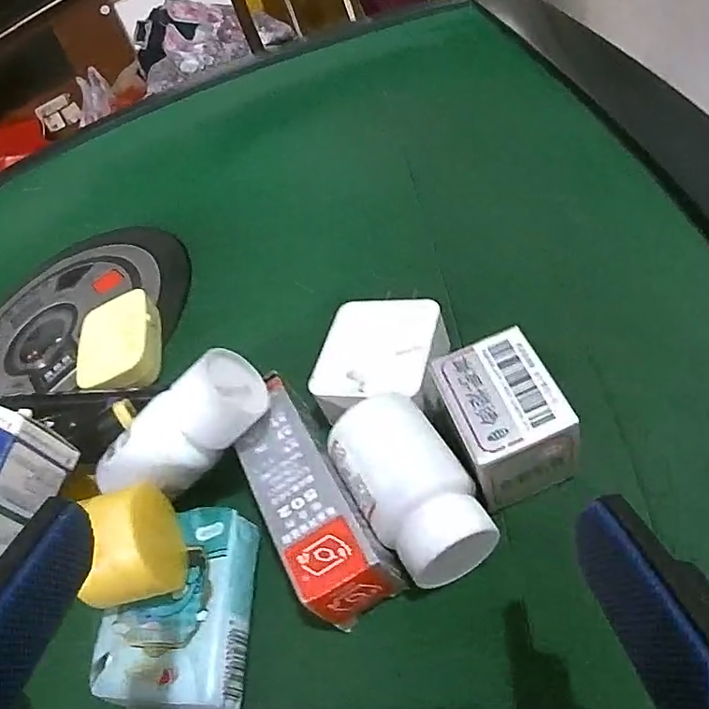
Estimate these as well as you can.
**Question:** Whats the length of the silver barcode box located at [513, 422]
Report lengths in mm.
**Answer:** It measures roughly 55 mm.

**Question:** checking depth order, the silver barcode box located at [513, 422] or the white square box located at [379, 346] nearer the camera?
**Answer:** Going with the silver barcode box.

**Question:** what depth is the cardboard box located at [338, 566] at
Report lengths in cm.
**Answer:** Somewhere near 16.2 cm.

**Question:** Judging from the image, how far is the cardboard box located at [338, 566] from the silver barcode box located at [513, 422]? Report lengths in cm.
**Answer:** Approximately 6.8 cm.

